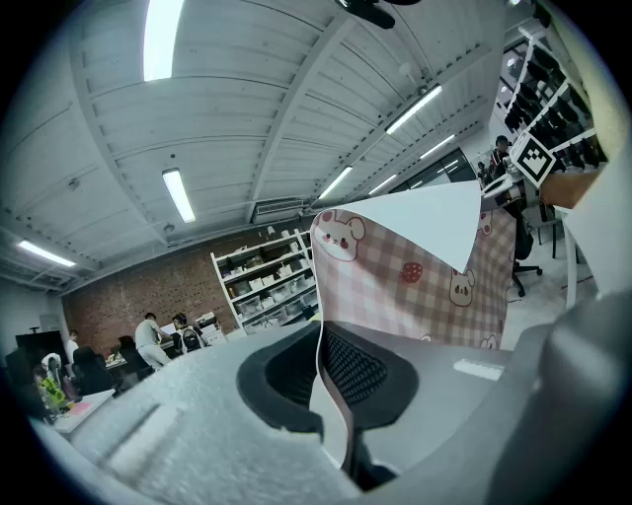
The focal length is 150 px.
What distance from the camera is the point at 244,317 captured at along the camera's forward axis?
222.1 centimetres

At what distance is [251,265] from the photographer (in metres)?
2.824

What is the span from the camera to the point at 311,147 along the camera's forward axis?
232.2cm

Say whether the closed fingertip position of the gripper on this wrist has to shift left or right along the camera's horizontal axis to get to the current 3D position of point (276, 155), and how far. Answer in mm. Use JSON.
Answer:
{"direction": "left", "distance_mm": 694}

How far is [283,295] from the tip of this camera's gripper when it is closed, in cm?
273.7

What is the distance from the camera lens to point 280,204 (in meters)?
3.448

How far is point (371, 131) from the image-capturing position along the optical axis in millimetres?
2380

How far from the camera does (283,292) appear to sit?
267.5 cm

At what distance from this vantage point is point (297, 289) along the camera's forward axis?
9.151 feet

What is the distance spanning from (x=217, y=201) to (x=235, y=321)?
240.8 cm

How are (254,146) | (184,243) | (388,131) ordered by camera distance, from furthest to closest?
(184,243)
(388,131)
(254,146)

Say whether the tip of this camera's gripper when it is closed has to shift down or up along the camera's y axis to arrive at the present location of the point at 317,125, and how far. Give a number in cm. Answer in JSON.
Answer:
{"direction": "up", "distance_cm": 194.2}

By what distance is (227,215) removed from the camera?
3052 mm

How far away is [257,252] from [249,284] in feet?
2.285

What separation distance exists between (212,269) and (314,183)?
315.0cm

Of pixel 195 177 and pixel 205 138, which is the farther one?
pixel 195 177

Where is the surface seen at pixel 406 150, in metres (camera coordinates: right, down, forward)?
(2.531, -2.905, 3.479)

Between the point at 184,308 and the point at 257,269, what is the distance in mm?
1657

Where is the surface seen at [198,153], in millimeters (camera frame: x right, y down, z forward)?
(-1523, -1242, 1398)

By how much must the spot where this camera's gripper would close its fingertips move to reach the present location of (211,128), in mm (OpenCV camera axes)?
(-1218, -1439, 1081)

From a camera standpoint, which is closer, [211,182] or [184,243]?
[211,182]

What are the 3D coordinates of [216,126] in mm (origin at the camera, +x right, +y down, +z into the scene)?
(-1154, -1409, 1203)

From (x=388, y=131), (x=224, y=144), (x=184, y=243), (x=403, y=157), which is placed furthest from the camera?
(x=403, y=157)

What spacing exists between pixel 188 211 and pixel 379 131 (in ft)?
11.783

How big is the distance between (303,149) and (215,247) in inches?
102.98

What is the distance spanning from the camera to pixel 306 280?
290.2cm

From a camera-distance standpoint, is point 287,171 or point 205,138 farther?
point 287,171
